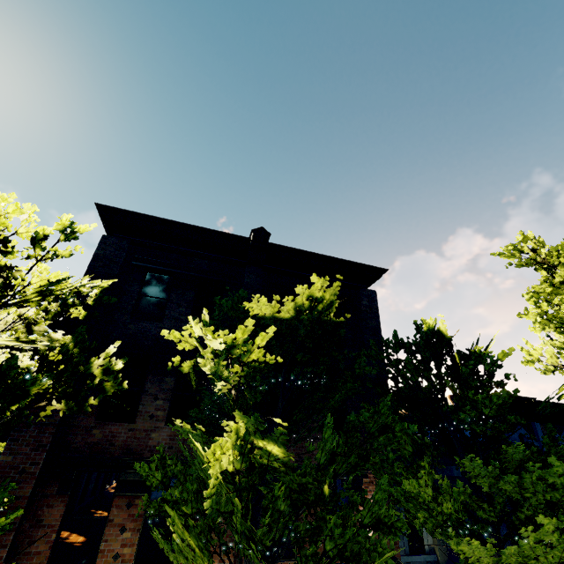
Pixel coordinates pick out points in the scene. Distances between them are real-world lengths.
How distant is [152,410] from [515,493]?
350 inches

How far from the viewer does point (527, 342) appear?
51.8ft

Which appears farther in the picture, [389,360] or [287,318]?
[389,360]

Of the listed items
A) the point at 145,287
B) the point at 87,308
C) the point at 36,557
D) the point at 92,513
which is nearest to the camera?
the point at 36,557

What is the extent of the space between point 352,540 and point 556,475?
14.2ft

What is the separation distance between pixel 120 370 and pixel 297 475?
655 cm

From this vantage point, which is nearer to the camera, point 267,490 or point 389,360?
point 267,490

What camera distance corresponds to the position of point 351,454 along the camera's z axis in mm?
4828

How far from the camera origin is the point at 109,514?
22.9 feet

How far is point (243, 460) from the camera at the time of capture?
409 cm

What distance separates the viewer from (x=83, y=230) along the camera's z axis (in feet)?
20.4

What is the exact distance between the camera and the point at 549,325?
481 inches

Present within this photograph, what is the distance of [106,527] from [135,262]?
291 inches

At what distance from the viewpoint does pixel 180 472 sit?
5.57 metres

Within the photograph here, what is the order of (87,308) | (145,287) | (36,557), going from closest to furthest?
(36,557), (87,308), (145,287)

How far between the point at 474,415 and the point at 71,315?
36.8 feet

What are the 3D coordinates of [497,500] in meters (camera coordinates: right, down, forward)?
(4.50, 4.57, 5.89)

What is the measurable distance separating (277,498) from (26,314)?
7780mm

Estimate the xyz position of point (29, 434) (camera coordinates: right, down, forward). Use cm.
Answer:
(-628, 378, 702)

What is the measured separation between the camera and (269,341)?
620cm

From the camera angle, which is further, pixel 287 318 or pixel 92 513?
pixel 92 513

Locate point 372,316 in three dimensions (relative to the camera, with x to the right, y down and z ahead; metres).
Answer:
(3.77, 1.45, 11.76)

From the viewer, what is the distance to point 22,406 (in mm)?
4516
